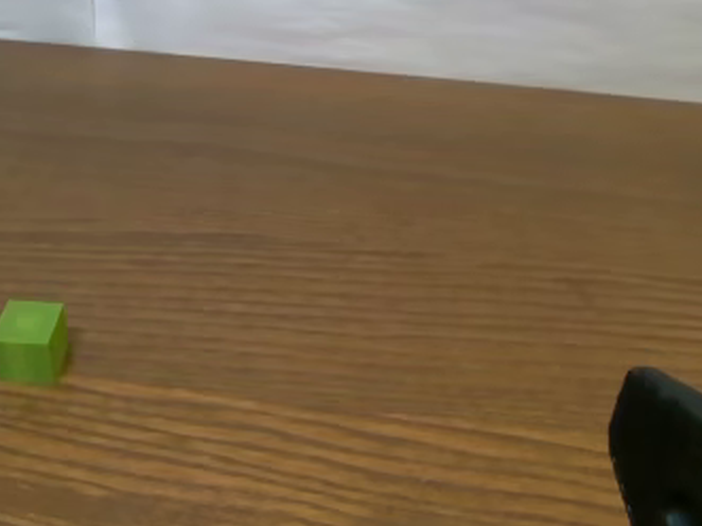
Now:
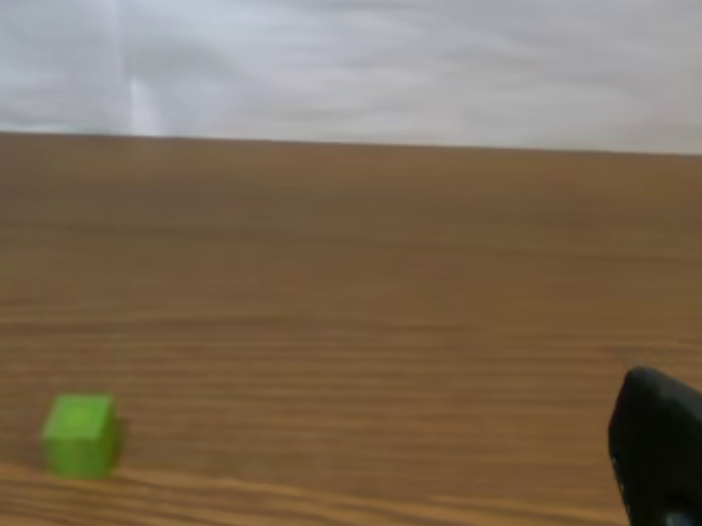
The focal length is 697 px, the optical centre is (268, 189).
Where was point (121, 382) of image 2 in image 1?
[75, 293]
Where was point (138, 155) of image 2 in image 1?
[101, 67]
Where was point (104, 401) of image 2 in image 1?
[57, 310]
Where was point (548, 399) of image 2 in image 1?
[504, 326]
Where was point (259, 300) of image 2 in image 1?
[221, 217]
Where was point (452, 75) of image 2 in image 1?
[430, 3]
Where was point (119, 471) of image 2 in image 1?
[70, 379]
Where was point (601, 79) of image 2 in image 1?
[578, 17]
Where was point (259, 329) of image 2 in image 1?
[219, 246]
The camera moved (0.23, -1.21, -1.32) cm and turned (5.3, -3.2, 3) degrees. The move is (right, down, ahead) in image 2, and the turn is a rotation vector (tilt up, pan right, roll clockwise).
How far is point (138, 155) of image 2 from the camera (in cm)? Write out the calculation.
Same point in image 1: (101, 67)
Lens distortion: small
Corrected for the turn = (101, 67) rotated by (-5.3, 3.2, -3) degrees = (139, 141)
Parallax in y = 141 - 155 = -14 px
Pixels from centre = 141 - 189 = -48 px
Depth = (focal length · move down - pixels from centre · move ahead) / parallax = (697 · (-1.21) - (-48) · (-1.32)) / (-14) = (-843.37 - 63.36) / (-14) = -906.73 / (-14) = 64.8 cm
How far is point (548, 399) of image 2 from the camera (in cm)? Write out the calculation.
Same point in image 1: (504, 326)
Lens distortion: small
Corrected for the turn = (504, 326) rotated by (-5.3, 3.2, -3) degrees = (563, 384)
Parallax in x = 563 - 548 = 15 px
Pixels from centre = 563 - 268 = 295 px
Depth = (focal length · move right - pixels from centre · move ahead) / parallax = (697 · 0.23 - 295 · (-1.32)) / 15 = (160.31 - (-389.4)) / 15 = 549.71 / 15 = 36.6 cm
